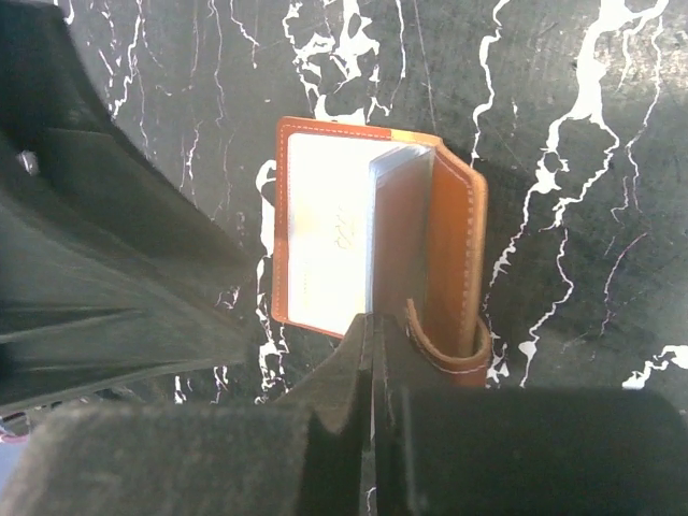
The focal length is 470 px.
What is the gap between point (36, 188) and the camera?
0.125 m

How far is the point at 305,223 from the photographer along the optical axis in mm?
226

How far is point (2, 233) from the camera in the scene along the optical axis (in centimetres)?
12.7

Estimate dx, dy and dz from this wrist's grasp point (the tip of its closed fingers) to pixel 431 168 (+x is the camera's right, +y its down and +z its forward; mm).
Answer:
(26, -50, 11)

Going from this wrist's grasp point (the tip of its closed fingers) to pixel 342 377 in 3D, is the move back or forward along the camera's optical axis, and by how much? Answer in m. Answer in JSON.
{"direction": "back", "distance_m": 0.058}

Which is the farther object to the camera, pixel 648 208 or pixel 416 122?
pixel 416 122

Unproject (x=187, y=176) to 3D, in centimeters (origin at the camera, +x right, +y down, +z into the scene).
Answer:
(-9.0, -4.7, 27.7)

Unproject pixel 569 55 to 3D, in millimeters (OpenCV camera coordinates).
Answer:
(78, -70, 155)

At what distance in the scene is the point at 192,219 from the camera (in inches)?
7.46

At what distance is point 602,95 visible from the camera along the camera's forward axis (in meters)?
0.152

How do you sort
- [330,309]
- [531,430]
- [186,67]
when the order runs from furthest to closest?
[186,67], [330,309], [531,430]

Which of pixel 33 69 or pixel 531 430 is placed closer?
pixel 531 430

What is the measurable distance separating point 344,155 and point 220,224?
0.098 m

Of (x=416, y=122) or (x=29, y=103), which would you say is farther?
(x=416, y=122)

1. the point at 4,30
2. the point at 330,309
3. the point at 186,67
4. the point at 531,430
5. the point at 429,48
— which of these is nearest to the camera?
the point at 531,430

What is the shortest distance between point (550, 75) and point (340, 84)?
8.9 centimetres

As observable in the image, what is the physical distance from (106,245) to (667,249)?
7.05 inches

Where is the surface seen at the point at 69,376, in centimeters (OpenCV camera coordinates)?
(-8.3, 3.6, 14.7)

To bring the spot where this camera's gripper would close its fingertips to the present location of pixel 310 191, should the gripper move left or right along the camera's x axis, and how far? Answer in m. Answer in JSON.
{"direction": "left", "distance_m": 0.020}

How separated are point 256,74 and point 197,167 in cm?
6.8

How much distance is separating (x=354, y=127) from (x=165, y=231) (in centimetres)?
9.0

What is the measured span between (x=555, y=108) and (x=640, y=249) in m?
0.059

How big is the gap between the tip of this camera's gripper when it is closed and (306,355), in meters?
0.119

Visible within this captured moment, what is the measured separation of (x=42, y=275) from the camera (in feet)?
0.441

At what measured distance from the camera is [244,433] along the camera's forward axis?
0.109 feet

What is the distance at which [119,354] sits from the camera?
0.152 metres

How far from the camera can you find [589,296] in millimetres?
170
